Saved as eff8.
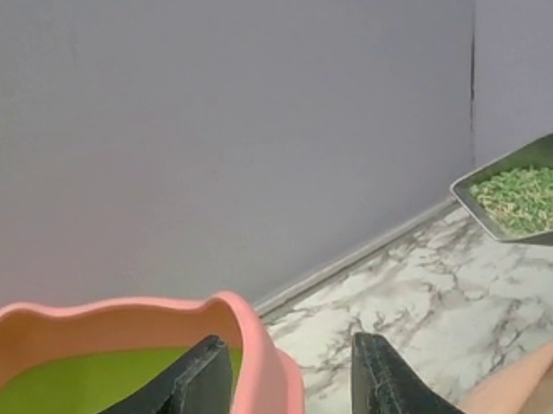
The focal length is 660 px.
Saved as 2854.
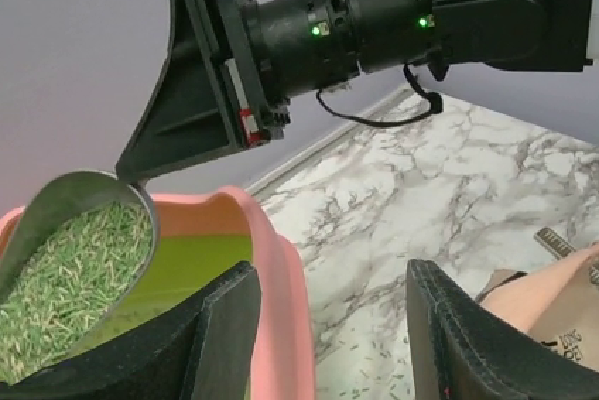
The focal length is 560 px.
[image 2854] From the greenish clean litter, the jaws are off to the right as seen in the photo.
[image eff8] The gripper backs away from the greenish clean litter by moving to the left.
